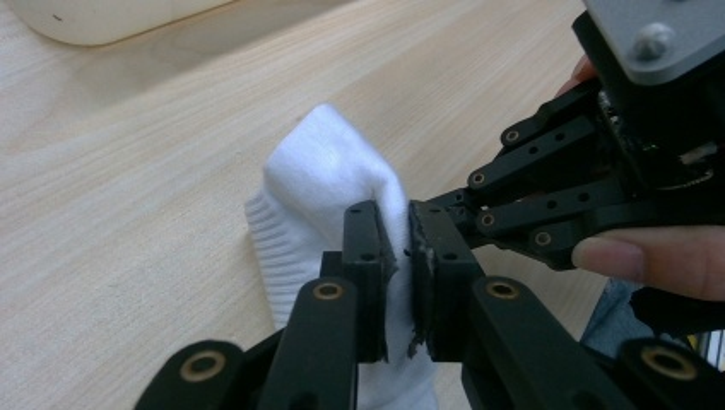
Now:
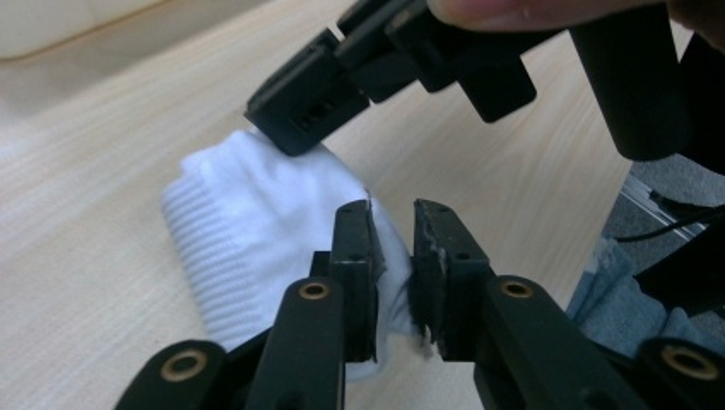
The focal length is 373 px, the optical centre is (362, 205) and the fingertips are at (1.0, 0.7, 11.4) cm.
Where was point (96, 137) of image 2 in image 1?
[172, 132]
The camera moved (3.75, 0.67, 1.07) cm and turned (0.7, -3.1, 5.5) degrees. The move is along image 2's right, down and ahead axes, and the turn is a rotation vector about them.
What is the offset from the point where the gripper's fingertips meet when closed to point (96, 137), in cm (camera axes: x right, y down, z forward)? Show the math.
Same point in image 1: (172, 132)
Lens distortion: small
Corrected for the turn = (172, 132) rotated by (-0.7, 3.1, -5.5) degrees = (191, 156)
Disparity in x = 191 - 96 = 95 px
Pixels from centre = 191 - 362 = -171 px
Depth = (focal length · move right - pixels from centre · move ahead) / disparity = (373 · 3.75 - (-171) · 1.07) / 95 = (1398.75 - (-182.97)) / 95 = 1581.72 / 95 = 16.6 cm
Right of the camera ≈ -12.0 cm
Down from the camera ≈ -3.1 cm
From the fingertips = (right, down, depth) - fingertips = (-12.0, -3.1, 16.6) - (1.0, 0.7, 11.4) = (-13.0, -3.8, 5.2) cm
Between the fingers? no
